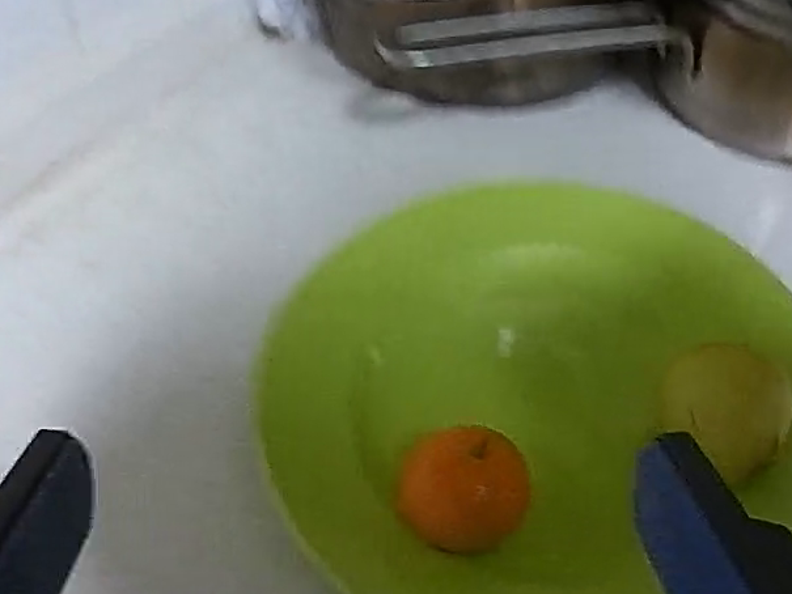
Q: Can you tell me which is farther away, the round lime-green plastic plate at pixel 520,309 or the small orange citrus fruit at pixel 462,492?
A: round lime-green plastic plate
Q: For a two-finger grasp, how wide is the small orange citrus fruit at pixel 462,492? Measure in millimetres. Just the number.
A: 41
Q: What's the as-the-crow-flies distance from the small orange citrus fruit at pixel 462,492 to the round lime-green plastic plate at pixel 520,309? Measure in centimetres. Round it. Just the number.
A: 11
